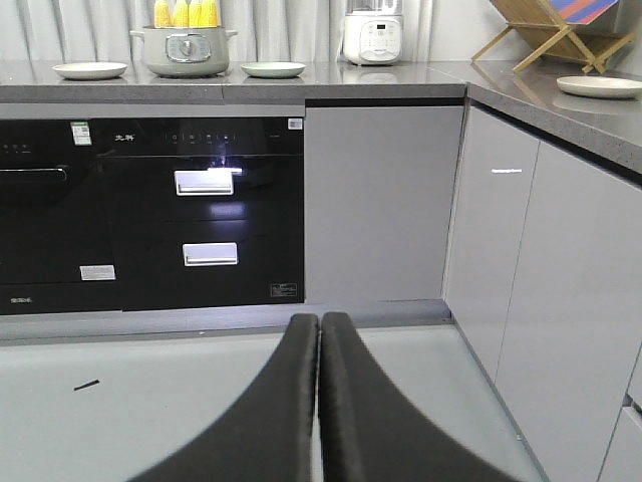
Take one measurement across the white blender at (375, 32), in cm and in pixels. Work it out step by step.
Physical size ≈ 20.6 cm
Opposite edges: (344, 32), (401, 32)
Size in pixels = 401 - 344 = 57 px
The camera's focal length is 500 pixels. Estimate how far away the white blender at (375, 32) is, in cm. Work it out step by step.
Depth = focal length × physical size / size in pixels = 500 × 20.6 / 57 = 180.7 cm
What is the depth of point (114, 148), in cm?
140.3
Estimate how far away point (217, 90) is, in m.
1.356
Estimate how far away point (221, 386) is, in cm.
145.9
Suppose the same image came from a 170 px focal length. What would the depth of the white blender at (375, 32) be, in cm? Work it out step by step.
Depth = focal length × physical size / size in pixels = 170 × 20.6 / 57 = 61.4 cm
